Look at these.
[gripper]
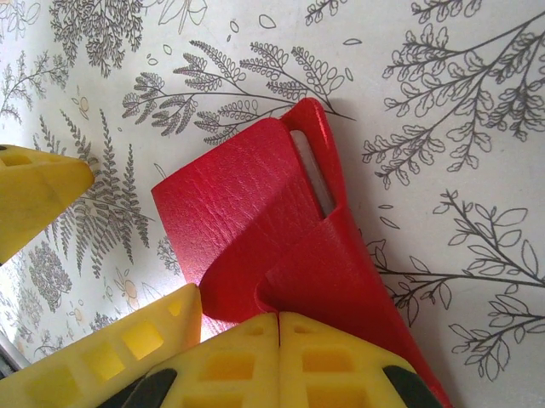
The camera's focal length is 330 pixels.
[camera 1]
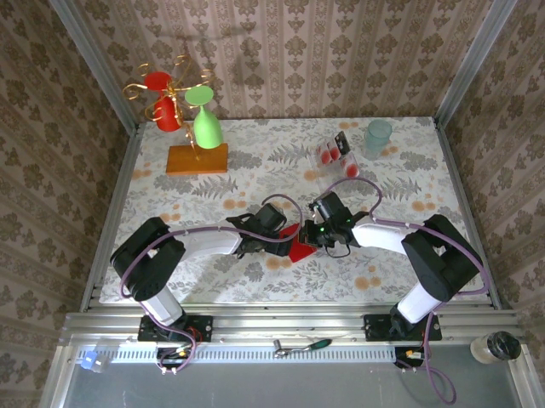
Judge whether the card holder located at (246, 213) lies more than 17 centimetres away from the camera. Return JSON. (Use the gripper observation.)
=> {"value": false}
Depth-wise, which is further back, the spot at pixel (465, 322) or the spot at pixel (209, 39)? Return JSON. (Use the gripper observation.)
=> {"value": "spot at pixel (209, 39)"}
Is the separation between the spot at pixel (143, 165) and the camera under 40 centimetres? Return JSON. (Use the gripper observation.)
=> {"value": true}
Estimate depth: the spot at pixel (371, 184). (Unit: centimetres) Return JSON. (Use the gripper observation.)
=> {"value_cm": 9}
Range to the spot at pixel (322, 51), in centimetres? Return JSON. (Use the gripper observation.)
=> {"value_cm": 9}
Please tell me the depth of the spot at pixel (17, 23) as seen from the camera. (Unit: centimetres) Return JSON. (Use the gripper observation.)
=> {"value_cm": 20}
